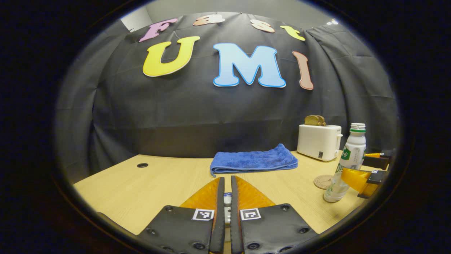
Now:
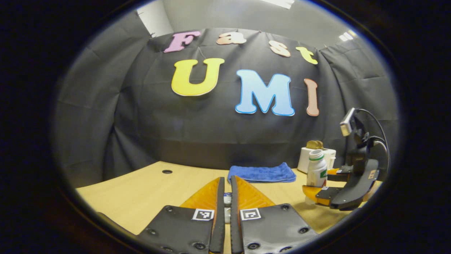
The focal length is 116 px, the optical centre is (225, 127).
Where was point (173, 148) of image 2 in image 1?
[149, 137]
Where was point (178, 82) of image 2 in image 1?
[150, 64]
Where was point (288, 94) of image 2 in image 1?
[276, 65]
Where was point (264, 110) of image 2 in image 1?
[249, 81]
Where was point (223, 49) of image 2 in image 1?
[200, 29]
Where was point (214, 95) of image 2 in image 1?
[189, 71]
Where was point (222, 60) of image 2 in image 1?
[197, 37]
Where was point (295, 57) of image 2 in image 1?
[280, 33]
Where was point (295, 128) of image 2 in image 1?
[288, 102]
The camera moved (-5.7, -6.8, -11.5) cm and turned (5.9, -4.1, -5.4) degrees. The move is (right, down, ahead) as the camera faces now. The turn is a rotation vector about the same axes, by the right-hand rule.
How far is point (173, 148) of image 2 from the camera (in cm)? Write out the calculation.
Match in image 1: (149, 137)
Lens distortion: too large to triangulate
Depth ≈ 67.1 cm
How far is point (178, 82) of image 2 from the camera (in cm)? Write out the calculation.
Match in image 1: (150, 64)
Lens distortion: too large to triangulate
Depth ≈ 66.9 cm
